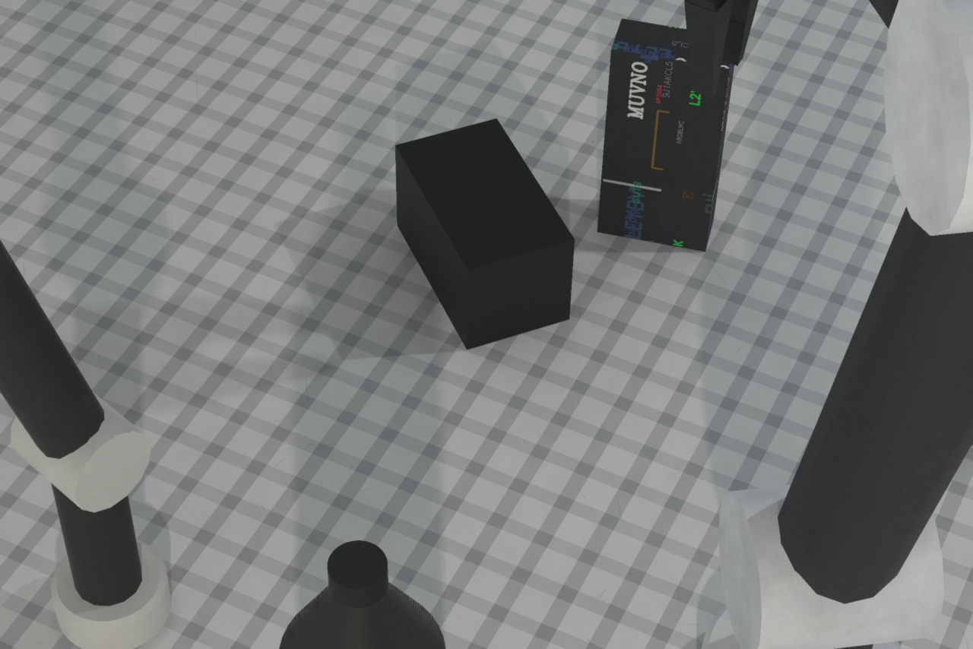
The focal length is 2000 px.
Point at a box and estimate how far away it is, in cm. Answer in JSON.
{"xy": [660, 140], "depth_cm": 152.0}
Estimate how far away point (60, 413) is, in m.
1.155
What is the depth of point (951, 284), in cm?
86.8
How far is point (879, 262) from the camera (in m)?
1.587
